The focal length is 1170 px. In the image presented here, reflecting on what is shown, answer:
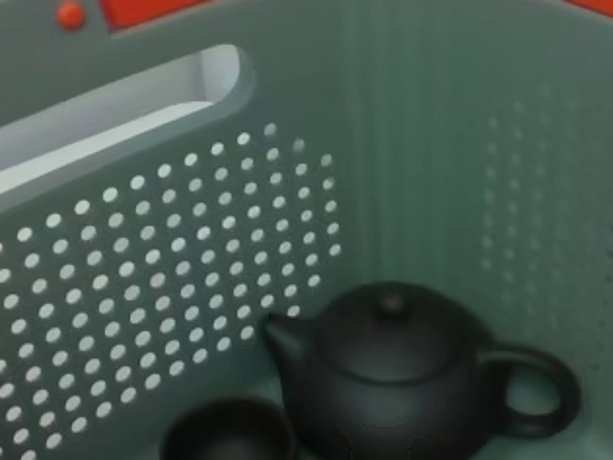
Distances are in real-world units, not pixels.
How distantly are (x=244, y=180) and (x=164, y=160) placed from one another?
0.03m

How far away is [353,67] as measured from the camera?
409 mm

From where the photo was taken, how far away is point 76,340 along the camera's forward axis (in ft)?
1.31

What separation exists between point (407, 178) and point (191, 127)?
0.289ft

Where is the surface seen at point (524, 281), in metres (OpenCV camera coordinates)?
(0.080, 0.019, 0.430)

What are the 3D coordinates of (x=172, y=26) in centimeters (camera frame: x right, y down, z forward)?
(-4.2, -6.4, 37.0)

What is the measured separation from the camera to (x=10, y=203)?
36.6 centimetres

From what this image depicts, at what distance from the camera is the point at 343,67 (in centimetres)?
40.8

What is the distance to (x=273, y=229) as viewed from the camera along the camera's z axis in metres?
0.43

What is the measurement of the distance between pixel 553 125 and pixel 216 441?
16.9 centimetres

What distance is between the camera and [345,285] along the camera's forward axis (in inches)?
18.33

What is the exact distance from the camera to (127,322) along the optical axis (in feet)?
1.35

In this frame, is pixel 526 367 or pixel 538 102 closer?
pixel 538 102

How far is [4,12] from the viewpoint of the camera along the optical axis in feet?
1.10

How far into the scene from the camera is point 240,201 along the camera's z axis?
41.5 centimetres

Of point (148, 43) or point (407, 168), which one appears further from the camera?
point (407, 168)

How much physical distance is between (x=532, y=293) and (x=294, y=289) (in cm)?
9.0

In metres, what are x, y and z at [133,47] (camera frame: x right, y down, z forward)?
(-0.053, -0.056, 0.365)

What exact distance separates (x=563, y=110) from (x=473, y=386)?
0.11m

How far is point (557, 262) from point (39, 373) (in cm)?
18.0

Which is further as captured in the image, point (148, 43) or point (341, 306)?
point (341, 306)
